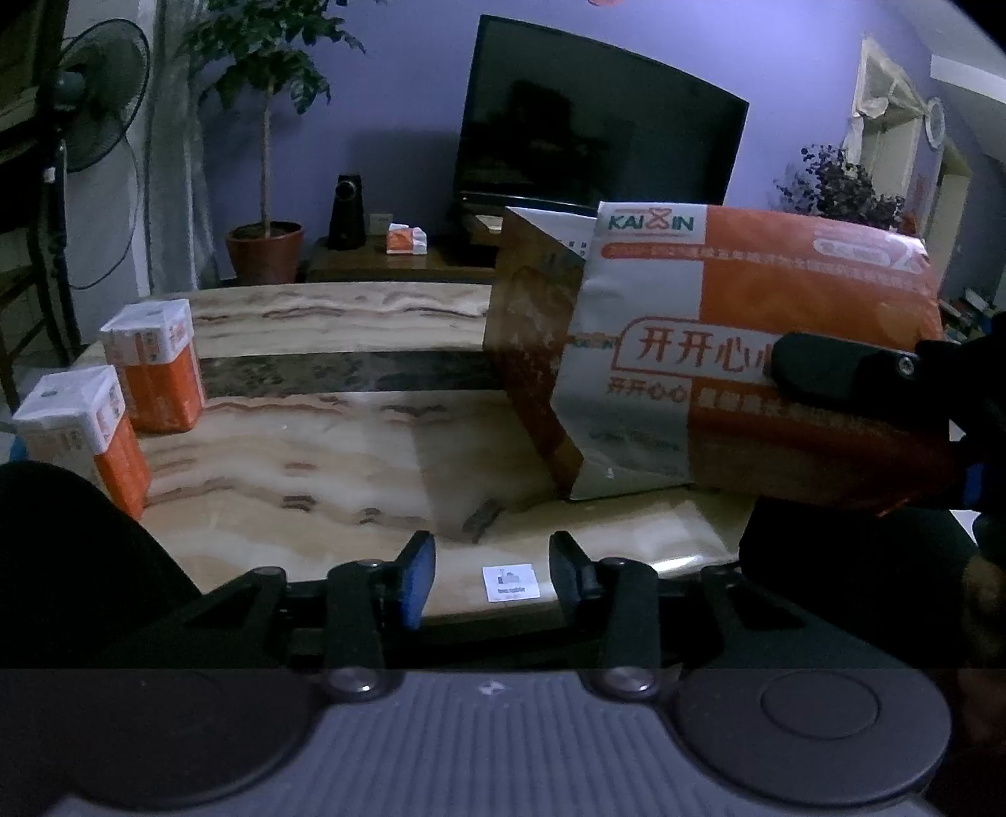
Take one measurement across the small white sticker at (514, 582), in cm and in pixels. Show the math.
Physical size ≈ 4.3 cm
Edges: (484, 585), (537, 581)
Size in pixels = √((537 − 484)² + (585 − 581)²) = 53 px
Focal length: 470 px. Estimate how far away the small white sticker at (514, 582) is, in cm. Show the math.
Depth = focal length × physical size / size in pixels = 470 × 4.3 / 53 = 38.1 cm
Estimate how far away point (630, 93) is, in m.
1.197
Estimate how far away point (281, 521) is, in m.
0.368
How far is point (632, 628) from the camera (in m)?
0.071
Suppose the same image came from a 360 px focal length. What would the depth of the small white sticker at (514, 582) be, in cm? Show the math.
Depth = focal length × physical size / size in pixels = 360 × 4.3 / 53 = 29.2 cm
